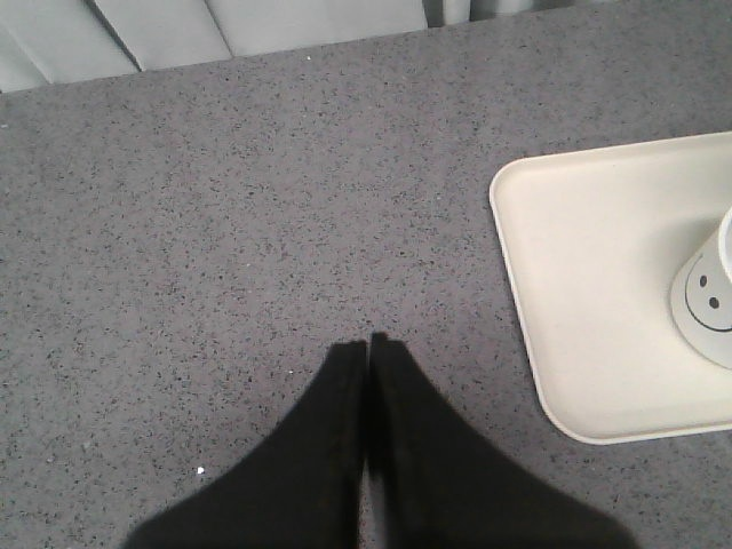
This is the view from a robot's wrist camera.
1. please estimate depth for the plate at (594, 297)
40.7 cm
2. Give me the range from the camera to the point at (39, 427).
39.7 cm
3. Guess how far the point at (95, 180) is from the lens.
49.4 cm
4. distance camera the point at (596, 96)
49.4 cm
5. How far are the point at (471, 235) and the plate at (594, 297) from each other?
10.0 cm
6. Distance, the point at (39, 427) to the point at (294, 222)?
23.4 cm
